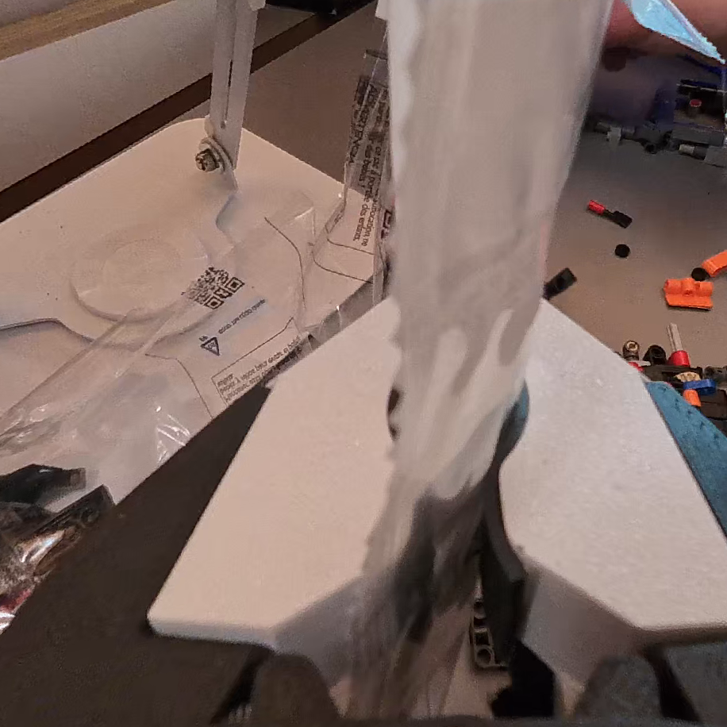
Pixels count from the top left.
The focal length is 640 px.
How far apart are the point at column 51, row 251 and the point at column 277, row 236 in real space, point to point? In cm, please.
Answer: about 10.8 centimetres
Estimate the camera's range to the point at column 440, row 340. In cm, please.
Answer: about 7.7 centimetres
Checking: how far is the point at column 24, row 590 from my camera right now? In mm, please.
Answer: about 235 millimetres
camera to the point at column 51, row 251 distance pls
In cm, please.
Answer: about 34.3 centimetres
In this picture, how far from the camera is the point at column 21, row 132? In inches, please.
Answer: about 15.9 inches
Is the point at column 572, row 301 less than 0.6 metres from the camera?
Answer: yes
